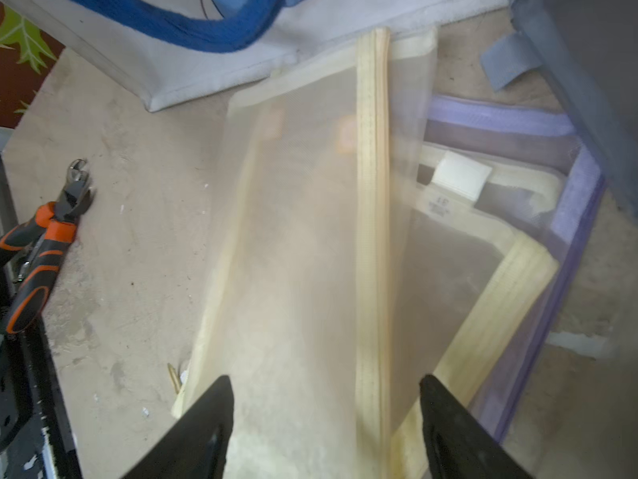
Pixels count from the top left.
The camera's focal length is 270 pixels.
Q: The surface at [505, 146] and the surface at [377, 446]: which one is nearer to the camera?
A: the surface at [377, 446]
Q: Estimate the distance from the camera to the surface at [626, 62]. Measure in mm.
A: about 115 millimetres
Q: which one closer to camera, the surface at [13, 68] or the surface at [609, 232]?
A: the surface at [609, 232]
